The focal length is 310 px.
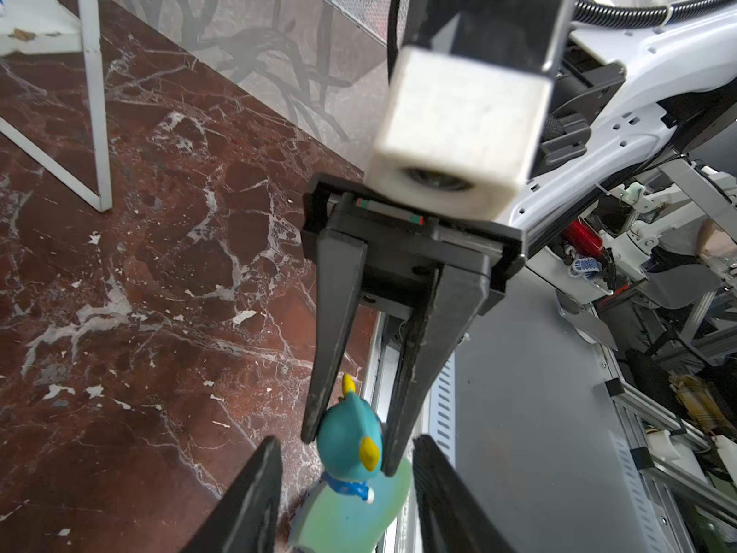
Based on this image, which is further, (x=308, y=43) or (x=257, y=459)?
(x=308, y=43)

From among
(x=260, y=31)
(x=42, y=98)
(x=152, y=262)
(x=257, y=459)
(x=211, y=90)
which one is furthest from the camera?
(x=260, y=31)

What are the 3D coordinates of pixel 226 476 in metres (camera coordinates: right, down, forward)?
(-0.116, 0.152, 0.246)

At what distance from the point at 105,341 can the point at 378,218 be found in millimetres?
265

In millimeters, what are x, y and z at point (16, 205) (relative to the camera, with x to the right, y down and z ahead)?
(-327, -62, 266)

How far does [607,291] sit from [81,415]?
95.4cm

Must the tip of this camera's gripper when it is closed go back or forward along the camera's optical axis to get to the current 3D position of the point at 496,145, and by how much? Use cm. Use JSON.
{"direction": "back", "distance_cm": 3.5}

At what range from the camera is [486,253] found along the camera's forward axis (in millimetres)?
139

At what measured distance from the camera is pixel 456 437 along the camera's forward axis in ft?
1.26

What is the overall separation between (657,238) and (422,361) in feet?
4.34

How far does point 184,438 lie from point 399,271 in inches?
9.02

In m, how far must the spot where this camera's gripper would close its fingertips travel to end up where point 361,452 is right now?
0.02

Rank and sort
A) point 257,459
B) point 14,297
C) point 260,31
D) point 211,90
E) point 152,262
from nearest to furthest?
point 257,459 → point 14,297 → point 152,262 → point 211,90 → point 260,31

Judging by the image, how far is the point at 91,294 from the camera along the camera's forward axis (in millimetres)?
261

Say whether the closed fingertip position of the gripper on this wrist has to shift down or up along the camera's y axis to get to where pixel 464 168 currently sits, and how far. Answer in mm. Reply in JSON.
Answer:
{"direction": "up", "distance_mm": 70}

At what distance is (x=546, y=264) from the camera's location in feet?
2.49

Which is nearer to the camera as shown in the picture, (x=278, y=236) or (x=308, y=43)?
(x=278, y=236)

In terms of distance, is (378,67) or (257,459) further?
(378,67)

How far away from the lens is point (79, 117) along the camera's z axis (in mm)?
351

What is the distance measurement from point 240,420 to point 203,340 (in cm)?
7.9

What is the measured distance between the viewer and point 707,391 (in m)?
1.76

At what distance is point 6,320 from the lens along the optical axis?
0.727 ft

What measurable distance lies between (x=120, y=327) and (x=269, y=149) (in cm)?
35.2

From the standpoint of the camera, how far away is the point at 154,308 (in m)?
0.28

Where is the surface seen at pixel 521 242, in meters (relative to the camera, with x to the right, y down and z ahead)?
(0.065, -0.014, 0.138)

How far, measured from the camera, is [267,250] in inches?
15.42

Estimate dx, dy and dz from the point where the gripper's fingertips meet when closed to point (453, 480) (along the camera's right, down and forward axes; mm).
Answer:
(27, -6, -20)
